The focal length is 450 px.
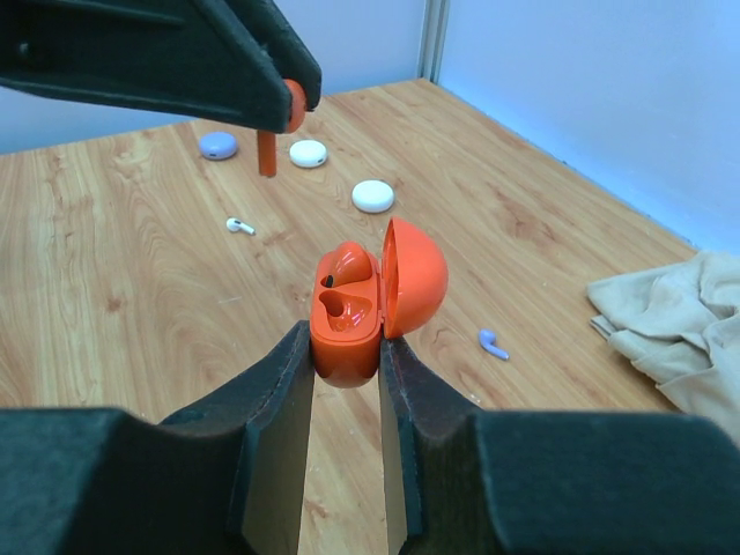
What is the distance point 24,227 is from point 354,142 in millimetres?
417

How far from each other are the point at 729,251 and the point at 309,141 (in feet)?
1.731

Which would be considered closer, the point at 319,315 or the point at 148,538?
the point at 148,538

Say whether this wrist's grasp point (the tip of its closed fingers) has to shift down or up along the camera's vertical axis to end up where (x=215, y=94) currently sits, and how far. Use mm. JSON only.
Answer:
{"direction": "up", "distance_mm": 70}

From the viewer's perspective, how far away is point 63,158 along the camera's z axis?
0.586 m

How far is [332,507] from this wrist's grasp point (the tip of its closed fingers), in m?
0.200

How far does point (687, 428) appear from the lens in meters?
0.034

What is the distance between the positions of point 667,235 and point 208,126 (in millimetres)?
636

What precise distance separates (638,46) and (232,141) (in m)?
0.518

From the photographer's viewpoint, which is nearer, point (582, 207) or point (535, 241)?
point (535, 241)

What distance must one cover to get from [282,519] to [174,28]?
12.1 centimetres

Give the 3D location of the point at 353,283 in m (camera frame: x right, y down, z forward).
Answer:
(-0.004, 0.003, 0.141)

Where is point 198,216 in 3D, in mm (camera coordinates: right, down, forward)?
(-192, -66, 513)

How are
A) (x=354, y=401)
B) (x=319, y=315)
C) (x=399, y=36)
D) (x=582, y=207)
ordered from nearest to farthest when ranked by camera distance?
(x=319, y=315) < (x=354, y=401) < (x=582, y=207) < (x=399, y=36)

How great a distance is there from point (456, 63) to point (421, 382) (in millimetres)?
837

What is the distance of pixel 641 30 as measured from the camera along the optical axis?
1.711 feet

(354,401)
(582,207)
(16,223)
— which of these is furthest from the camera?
(582,207)

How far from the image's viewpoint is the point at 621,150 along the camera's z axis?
590 mm

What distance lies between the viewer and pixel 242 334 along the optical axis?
1.298 feet

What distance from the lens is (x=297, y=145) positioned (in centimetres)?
60.4

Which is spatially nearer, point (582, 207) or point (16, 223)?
point (16, 223)

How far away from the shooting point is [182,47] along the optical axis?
0.390 feet

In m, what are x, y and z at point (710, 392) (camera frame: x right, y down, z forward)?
(0.243, 0.083, 0.315)

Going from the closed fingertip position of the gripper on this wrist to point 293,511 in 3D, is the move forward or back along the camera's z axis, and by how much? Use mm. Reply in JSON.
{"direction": "back", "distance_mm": 47}

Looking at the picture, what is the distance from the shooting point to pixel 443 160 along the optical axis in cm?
63.2

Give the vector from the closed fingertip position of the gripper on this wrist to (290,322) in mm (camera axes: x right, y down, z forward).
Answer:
(-62, 23, 259)

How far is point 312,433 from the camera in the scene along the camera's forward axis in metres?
0.333
